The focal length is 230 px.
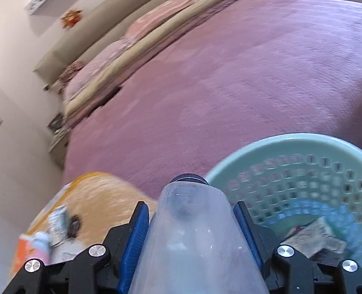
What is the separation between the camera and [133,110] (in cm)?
106.8

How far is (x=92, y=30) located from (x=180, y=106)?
158.7 cm

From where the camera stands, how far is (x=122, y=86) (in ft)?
4.820

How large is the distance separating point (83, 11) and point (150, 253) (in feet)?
7.965

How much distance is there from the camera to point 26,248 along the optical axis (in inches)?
14.51

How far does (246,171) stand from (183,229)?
0.230 m

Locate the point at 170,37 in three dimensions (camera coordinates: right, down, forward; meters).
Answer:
(-0.082, -0.789, 1.485)

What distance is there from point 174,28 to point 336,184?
1.553 metres

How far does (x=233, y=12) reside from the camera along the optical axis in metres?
1.282

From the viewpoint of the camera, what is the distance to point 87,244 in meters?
0.322

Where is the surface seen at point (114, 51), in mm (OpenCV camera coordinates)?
(-514, -736, 1569)

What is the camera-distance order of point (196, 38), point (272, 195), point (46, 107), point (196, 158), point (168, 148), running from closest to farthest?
point (272, 195) < point (196, 158) < point (168, 148) < point (196, 38) < point (46, 107)

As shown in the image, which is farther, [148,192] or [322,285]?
[148,192]

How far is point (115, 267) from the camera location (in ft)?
0.246

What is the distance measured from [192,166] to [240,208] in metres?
0.484

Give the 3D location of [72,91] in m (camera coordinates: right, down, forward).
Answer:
(-0.866, -0.445, 1.606)

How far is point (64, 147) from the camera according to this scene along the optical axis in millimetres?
2109

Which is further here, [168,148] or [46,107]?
[46,107]

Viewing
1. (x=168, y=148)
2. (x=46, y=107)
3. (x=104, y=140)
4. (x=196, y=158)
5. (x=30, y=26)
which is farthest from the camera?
(x=46, y=107)

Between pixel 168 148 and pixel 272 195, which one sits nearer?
pixel 272 195

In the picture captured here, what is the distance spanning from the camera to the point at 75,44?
180.4 centimetres

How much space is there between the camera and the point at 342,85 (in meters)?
0.463

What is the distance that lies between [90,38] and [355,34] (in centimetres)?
203.9
